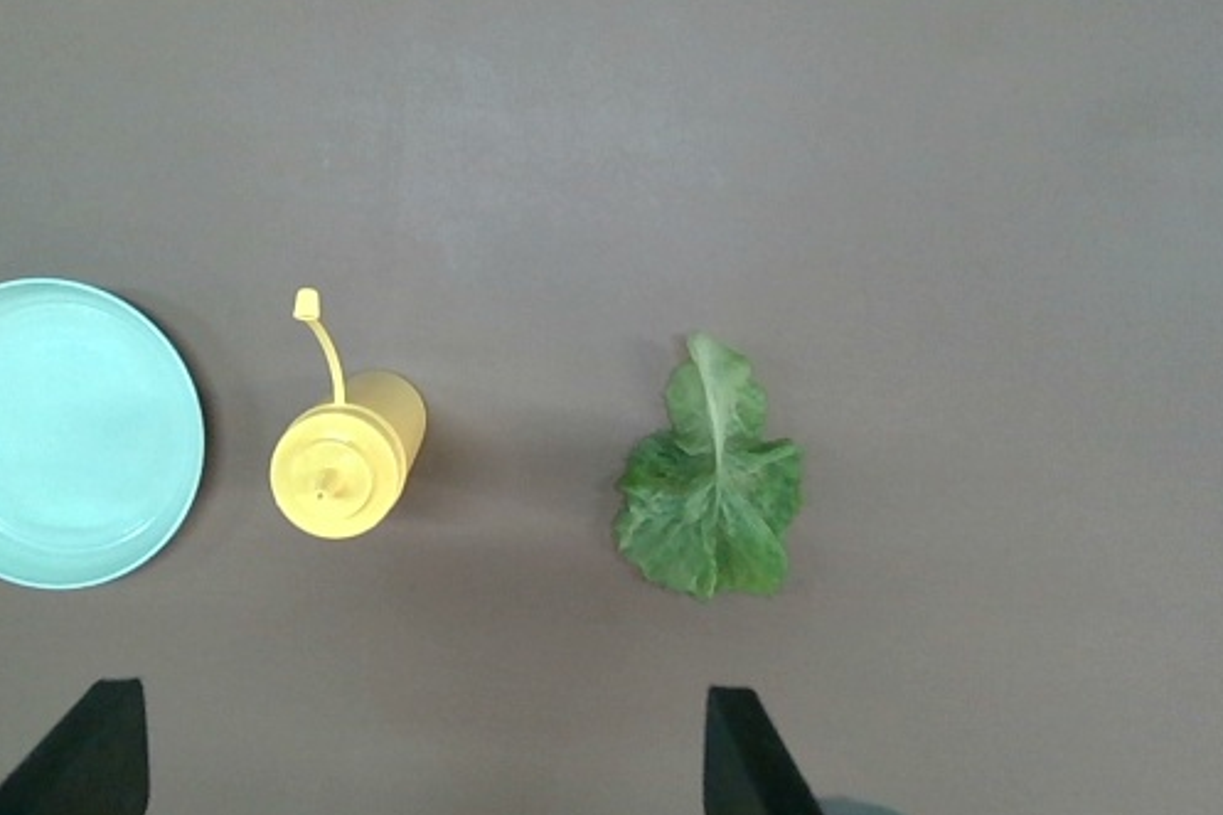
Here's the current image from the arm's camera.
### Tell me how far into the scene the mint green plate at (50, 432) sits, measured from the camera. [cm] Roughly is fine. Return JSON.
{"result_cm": 61}

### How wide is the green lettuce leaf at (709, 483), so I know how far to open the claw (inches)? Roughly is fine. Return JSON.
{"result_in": 4}

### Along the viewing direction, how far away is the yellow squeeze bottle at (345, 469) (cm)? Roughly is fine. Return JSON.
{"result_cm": 45}

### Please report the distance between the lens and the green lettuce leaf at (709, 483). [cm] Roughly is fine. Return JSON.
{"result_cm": 59}

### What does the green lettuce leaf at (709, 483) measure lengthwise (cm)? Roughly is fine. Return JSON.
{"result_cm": 16}

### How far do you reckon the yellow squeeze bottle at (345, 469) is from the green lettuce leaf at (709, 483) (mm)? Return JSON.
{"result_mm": 250}

